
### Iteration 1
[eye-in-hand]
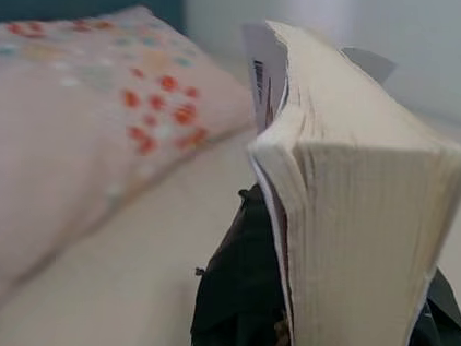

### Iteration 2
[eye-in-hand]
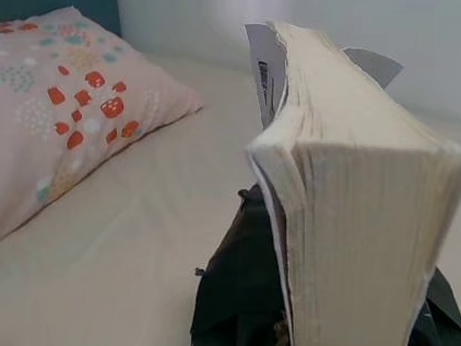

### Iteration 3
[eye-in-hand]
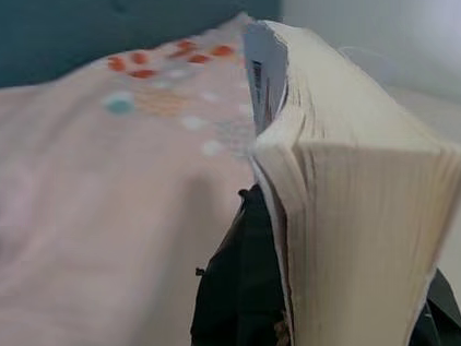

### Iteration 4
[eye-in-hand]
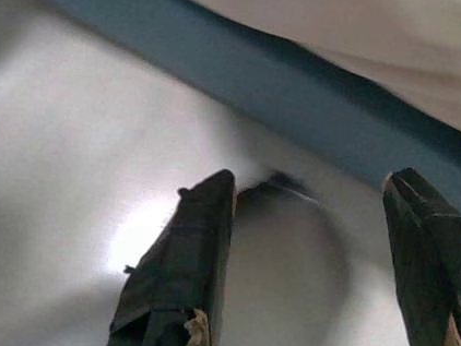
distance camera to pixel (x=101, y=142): 21.0 inches.
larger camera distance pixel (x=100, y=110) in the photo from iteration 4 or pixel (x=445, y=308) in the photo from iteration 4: Pixel (x=100, y=110) in the photo from iteration 4.
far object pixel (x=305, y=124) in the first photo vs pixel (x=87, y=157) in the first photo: Pixel (x=87, y=157) in the first photo.
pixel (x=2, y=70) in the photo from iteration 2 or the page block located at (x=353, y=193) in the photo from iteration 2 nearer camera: The page block located at (x=353, y=193) in the photo from iteration 2.
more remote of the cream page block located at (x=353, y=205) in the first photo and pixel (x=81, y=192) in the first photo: Pixel (x=81, y=192) in the first photo.
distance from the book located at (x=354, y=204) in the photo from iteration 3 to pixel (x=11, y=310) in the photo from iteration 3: 13.1 inches.
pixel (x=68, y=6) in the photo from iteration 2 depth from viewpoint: 39.2 inches.
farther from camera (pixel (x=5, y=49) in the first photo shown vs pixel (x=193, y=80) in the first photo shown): Pixel (x=193, y=80) in the first photo shown.
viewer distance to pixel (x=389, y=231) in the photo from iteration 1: 2.4 inches.
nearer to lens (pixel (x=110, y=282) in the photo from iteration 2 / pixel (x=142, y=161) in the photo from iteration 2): Pixel (x=110, y=282) in the photo from iteration 2.
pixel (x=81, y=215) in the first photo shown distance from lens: 24.0 inches.
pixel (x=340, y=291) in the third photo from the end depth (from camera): 2.6 inches.
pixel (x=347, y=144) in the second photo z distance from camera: 2.4 inches.
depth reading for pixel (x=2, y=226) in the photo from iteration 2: 25.0 inches.
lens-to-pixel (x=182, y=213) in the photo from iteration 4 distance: 3.4 inches.
